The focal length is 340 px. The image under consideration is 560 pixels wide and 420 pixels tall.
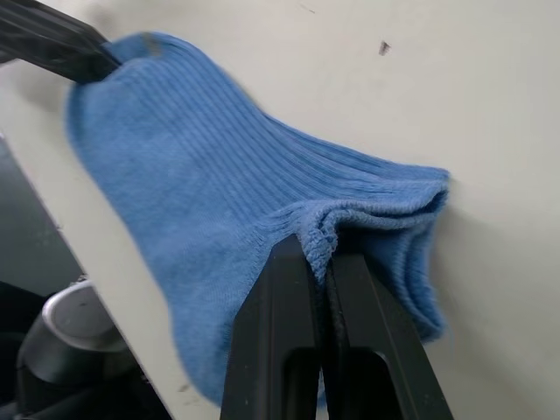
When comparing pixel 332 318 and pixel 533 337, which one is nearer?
pixel 332 318

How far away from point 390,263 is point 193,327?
68mm

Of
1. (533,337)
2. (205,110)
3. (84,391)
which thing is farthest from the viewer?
(84,391)

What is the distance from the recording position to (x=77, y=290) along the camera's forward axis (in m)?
0.292

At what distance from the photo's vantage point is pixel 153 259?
142mm

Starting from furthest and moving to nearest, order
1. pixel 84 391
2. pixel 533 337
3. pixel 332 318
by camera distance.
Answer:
pixel 84 391
pixel 533 337
pixel 332 318

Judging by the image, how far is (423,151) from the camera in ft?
0.391

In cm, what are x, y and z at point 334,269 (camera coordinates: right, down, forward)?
(1.1, 1.3, 7.0)

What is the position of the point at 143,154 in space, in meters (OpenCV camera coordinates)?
(-0.064, -0.025, 0.159)

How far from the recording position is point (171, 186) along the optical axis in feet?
0.484

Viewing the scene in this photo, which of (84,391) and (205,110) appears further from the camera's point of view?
(84,391)

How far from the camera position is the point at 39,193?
0.642 ft

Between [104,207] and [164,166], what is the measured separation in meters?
0.047

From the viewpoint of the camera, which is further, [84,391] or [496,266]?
[84,391]

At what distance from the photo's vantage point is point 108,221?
169 mm

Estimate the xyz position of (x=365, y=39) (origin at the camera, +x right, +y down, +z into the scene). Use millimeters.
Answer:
(37, -72, 147)

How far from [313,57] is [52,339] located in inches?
11.49

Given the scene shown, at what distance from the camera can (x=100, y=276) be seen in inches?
6.24

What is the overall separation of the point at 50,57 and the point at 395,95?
18.3 cm

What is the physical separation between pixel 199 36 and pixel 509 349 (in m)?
0.199

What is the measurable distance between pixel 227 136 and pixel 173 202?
36 mm

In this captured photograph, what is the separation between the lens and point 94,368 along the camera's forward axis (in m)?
0.277

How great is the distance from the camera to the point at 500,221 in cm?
10.3
